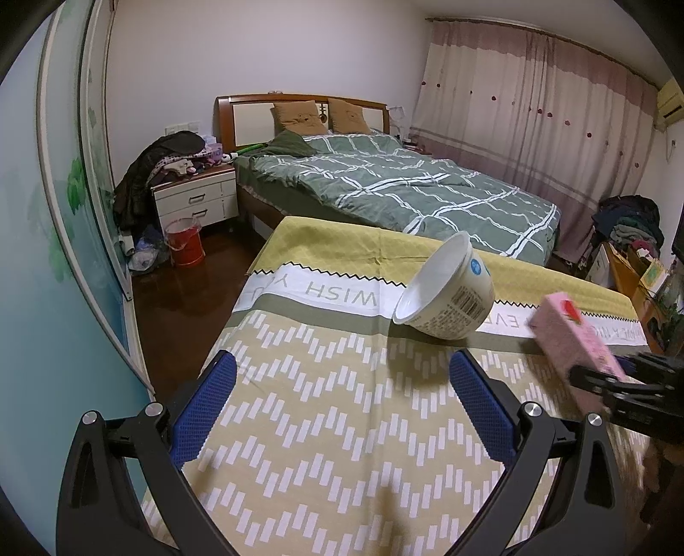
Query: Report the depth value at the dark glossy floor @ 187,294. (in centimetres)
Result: 127.4cm.
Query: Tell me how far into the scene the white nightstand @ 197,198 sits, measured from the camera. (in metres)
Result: 1.477m.
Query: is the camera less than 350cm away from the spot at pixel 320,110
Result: Yes.
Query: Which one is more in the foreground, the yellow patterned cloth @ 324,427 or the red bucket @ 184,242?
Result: The yellow patterned cloth.
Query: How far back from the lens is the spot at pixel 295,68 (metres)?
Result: 1.715m.
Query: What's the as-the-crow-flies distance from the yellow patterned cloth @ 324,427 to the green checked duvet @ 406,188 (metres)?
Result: 1.155m.
